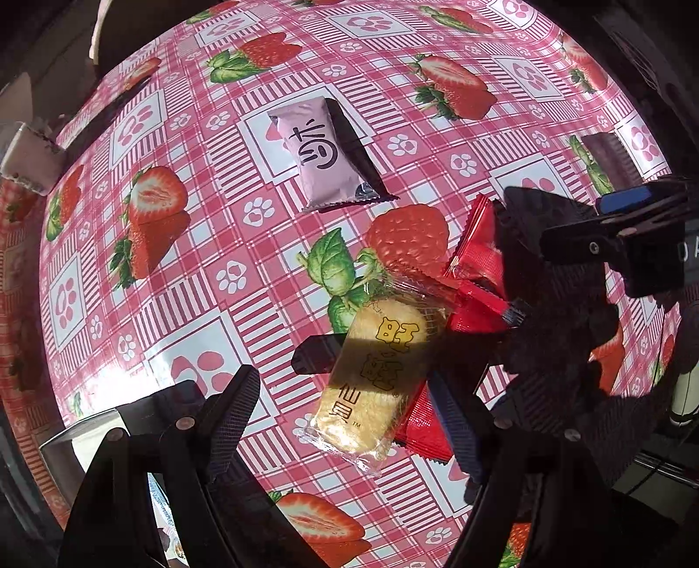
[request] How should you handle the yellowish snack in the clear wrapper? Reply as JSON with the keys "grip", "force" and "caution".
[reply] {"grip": "close the jaws across its narrower sides", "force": "gentle", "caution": "it may crumble if squeezed, and it lies against a red packet that could be dragged along"}
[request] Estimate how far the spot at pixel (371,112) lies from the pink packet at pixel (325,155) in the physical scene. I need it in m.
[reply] 0.060
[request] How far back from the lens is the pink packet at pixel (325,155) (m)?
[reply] 0.129
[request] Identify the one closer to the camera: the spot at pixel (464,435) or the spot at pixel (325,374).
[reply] spot at pixel (464,435)
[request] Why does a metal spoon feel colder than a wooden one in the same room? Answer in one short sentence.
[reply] Metal conducts heat away from your hand faster than wood does.
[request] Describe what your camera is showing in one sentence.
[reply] Dark gripper jaws hover over a table with a pink checked strawberry-print cloth, where a few small wrapped packets are lying in bright light.
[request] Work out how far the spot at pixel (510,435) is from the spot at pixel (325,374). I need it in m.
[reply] 0.094
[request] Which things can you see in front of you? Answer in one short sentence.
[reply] I can see a pale pink packet, a clear-wrapped yellowish snack, a red shiny packet, a partly visible box and a patterned tablecloth.
